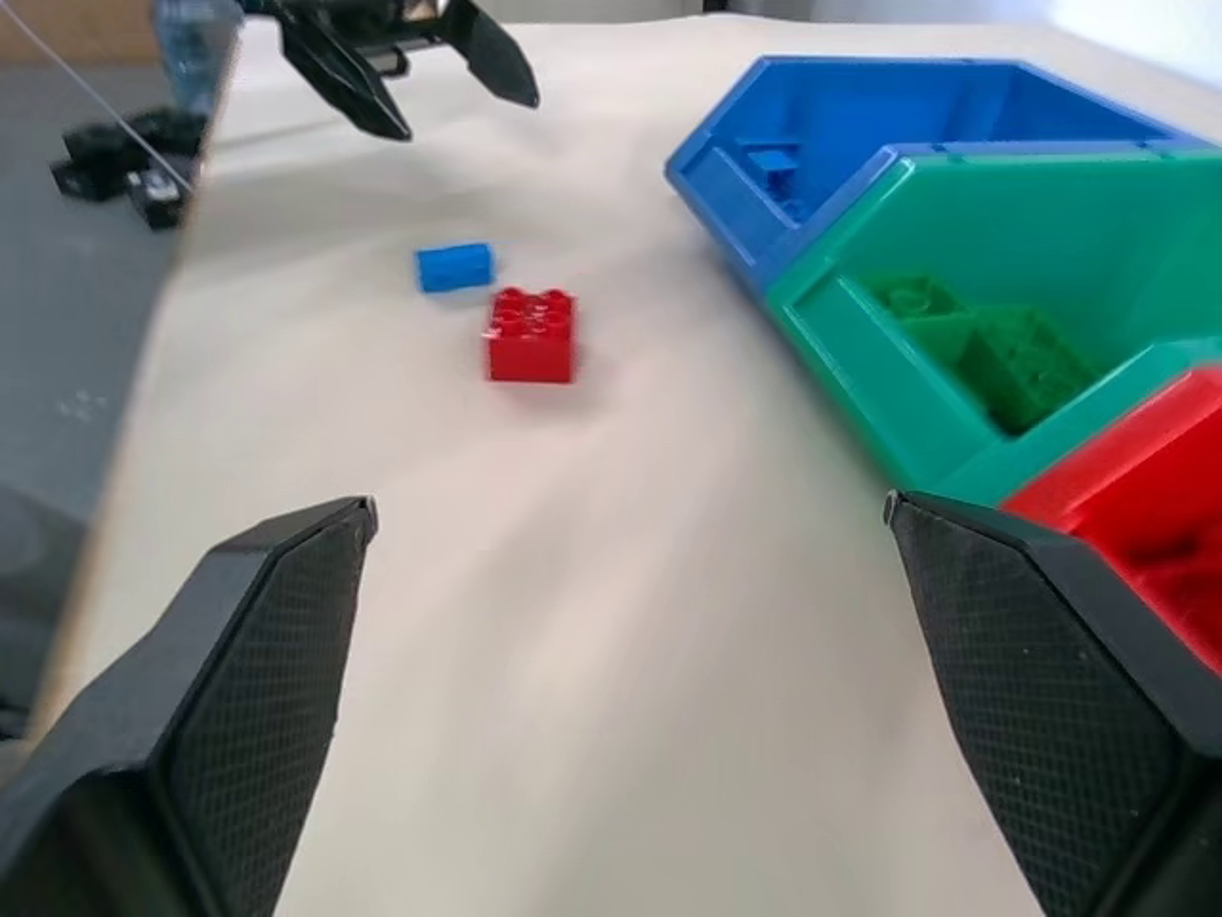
### From where the camera stands, is the blue block at column 461, row 266 or the red block at column 531, row 329 closer? Answer in JSON.
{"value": "red block"}

### Quick check: width of the red block at column 531, row 329 in millimeters? Answer in JSON.
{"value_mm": 31}

